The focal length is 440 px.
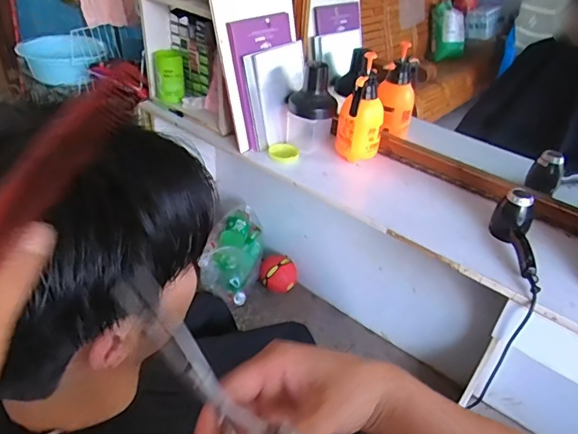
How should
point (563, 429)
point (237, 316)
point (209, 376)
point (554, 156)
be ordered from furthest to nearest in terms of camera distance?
point (237, 316)
point (563, 429)
point (554, 156)
point (209, 376)

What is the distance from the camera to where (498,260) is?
104.4 centimetres

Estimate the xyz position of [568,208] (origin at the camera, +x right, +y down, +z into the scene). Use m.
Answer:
(0.700, -0.022, 1.090)

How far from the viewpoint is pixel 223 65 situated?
1253 mm

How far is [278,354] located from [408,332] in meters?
1.482

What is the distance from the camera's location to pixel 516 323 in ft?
3.160

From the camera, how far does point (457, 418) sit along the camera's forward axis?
30.9 cm

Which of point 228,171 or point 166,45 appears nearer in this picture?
point 166,45

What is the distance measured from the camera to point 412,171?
1289mm

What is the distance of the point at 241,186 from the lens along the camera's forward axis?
1914mm

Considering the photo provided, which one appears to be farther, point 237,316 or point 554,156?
point 237,316

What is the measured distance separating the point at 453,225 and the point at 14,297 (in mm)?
1107

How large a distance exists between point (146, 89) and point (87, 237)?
147.2 cm

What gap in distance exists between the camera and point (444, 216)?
1.190 m

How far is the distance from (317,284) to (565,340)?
105.1 cm

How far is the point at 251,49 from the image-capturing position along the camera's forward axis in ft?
4.191

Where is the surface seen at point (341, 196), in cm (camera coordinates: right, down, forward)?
(15.0, -5.9, 126.8)

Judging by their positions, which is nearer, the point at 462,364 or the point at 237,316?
the point at 462,364

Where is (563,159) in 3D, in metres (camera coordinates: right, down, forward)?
(0.750, -0.156, 1.185)

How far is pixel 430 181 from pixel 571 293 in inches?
19.10

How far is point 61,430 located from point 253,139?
3.471ft

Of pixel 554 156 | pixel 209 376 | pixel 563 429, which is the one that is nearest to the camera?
pixel 209 376

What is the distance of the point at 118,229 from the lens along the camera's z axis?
0.275m
